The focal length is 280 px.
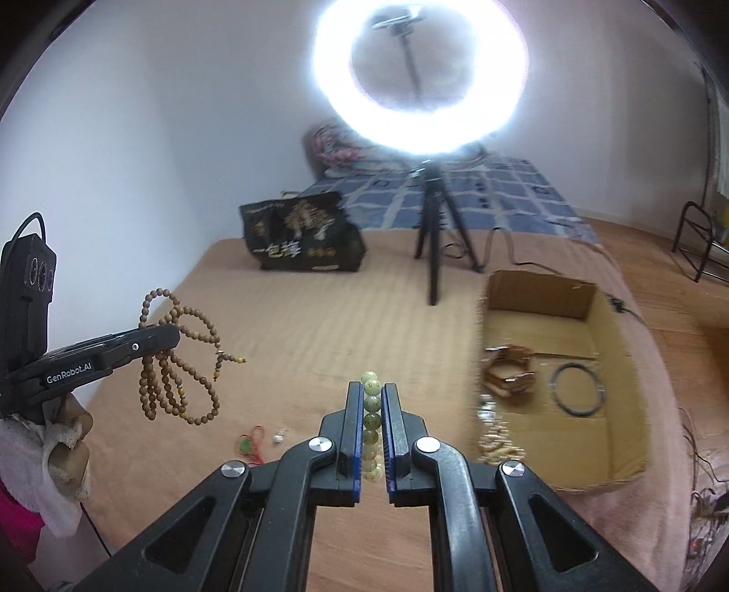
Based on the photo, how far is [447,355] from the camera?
1.062 ft

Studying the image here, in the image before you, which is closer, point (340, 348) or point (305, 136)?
point (340, 348)

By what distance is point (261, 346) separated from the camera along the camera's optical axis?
1.275 ft

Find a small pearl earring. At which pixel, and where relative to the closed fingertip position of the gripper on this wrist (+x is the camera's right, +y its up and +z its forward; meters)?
(278, 437), offset (-0.097, -0.095, 0.144)

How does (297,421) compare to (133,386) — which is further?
(133,386)

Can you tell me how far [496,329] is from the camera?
1.088 feet

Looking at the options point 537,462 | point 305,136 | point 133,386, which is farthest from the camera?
point 305,136

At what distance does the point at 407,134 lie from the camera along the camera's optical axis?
30.4 centimetres

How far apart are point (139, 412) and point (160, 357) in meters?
0.294

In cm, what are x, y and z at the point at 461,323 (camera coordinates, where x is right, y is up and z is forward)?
(12.7, -0.9, 36.2)

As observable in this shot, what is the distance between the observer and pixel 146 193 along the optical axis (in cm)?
45.5

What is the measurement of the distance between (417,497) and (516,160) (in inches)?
62.68

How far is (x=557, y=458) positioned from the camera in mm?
195

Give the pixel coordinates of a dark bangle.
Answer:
(577,390)

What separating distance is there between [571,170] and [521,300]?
148.9cm

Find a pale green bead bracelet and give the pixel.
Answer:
(372, 426)

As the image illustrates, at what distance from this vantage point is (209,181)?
635mm

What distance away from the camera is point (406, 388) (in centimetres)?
30.1

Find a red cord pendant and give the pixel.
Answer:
(249, 442)

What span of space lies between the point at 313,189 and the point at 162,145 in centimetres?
69.2

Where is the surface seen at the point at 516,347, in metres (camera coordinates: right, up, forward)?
(0.169, -0.035, 0.282)

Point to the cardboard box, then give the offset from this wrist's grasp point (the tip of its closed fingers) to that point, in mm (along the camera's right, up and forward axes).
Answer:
(597,318), offset (298, 34, 143)
